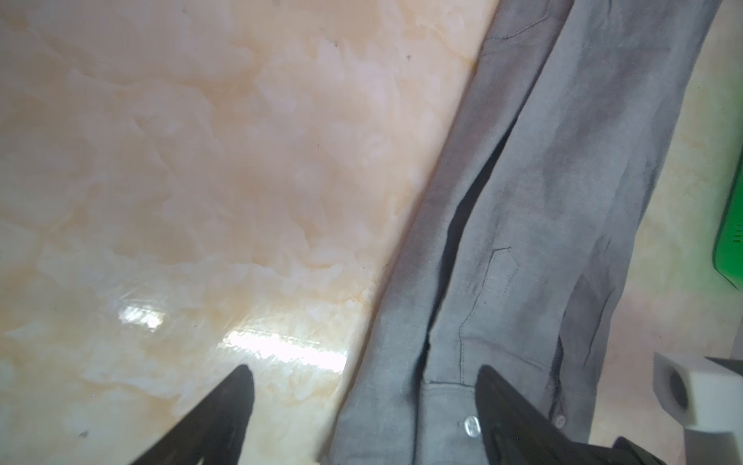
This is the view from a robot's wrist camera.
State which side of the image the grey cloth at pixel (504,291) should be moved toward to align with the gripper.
left
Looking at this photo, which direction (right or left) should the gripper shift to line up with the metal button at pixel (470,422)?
right
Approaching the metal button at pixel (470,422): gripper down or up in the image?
down
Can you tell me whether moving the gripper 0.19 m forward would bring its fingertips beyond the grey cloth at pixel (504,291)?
yes
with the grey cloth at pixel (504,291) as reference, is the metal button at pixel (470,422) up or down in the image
down
